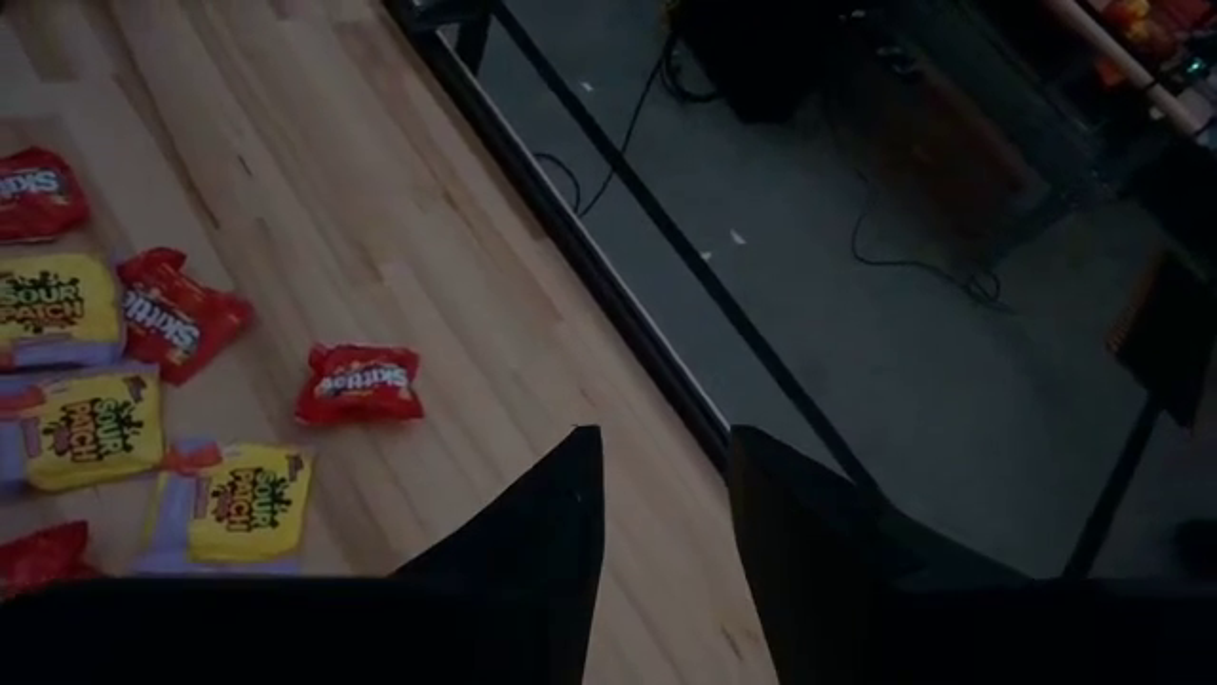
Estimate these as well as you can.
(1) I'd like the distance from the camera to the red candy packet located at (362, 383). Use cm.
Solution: 41.6 cm
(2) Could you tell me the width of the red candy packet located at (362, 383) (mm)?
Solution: 67 mm
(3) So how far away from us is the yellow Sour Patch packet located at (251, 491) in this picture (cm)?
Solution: 36.7 cm
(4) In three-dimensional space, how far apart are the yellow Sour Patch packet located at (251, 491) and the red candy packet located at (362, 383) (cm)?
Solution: 9.2 cm
